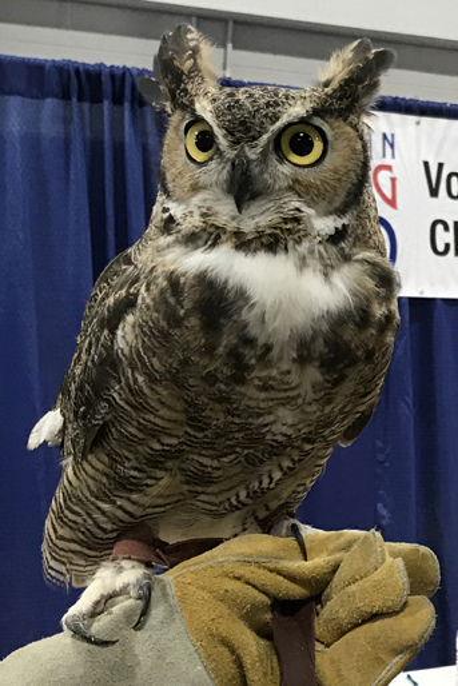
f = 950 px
- straight-line distance the spot at (143, 505) to the great horned owl at (227, 320): 16.6cm
- 3D distance between the spot at (306, 190) and the spot at (278, 567): 24.8cm
- distance camera to the great horned owl: 61.2cm
- depth to the spot at (192, 58): 66.1cm
- camera range to the spot at (143, 505): 69.2cm
